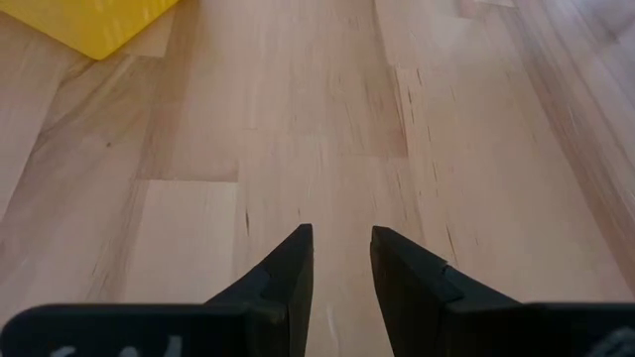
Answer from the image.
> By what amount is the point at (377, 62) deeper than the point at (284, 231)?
66 mm
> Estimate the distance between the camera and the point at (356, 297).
142 mm
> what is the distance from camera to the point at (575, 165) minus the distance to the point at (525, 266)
41 mm
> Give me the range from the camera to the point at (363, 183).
170 mm
